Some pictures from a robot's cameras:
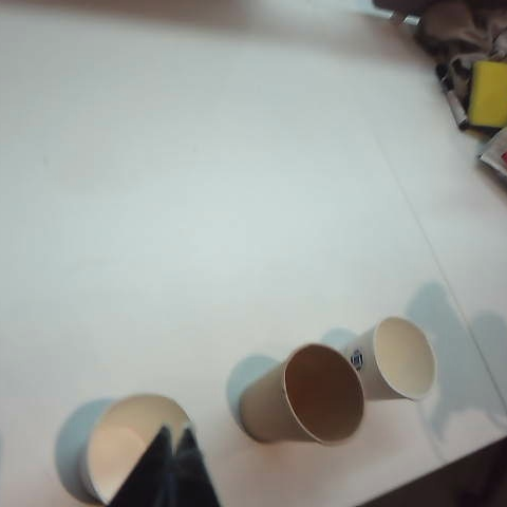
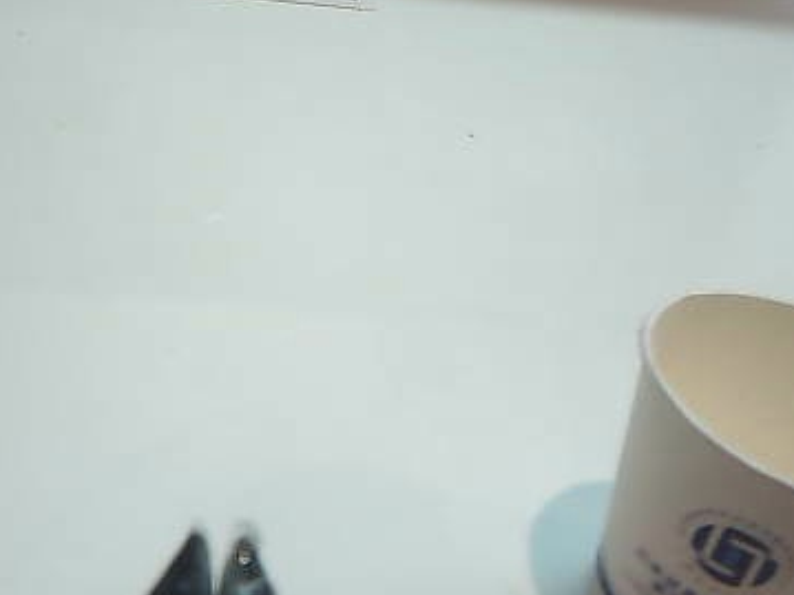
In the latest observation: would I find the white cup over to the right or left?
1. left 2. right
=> 2
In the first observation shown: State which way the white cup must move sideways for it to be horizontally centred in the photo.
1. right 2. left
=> 1
